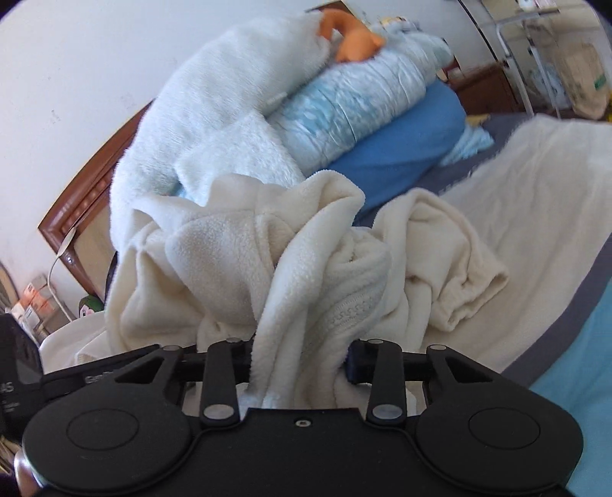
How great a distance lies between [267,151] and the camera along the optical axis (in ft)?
1.34

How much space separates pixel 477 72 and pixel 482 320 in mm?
1047

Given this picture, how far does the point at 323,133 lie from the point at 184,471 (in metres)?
0.45

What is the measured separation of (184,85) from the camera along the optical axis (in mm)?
367

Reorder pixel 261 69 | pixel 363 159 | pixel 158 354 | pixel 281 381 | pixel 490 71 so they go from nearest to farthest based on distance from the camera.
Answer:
pixel 158 354, pixel 281 381, pixel 261 69, pixel 363 159, pixel 490 71

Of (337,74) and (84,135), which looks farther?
(84,135)

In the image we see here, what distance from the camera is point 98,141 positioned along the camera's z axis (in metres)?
0.79

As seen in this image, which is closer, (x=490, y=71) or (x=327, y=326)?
(x=327, y=326)

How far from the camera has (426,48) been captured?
388 mm

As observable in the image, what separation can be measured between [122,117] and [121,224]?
0.66 metres

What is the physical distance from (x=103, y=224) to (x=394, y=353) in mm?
1025

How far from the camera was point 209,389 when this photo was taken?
6.5cm

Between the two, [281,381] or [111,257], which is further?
[111,257]

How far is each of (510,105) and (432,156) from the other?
0.78 metres

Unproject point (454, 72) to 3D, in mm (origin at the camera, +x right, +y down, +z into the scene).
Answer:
(626, -810, 852)

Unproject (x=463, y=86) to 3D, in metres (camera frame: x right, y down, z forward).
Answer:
(0.563, -0.636, 0.733)

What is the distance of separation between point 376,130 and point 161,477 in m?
0.52

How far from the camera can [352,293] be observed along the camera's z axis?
0.381 feet

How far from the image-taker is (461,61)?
3.361ft

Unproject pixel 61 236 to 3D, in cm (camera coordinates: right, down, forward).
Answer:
(-94.3, -12.3, 81.4)

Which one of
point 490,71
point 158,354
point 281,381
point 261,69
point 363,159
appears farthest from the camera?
point 490,71

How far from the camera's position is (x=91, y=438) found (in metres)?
0.04

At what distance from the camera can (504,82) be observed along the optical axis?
29.06 inches
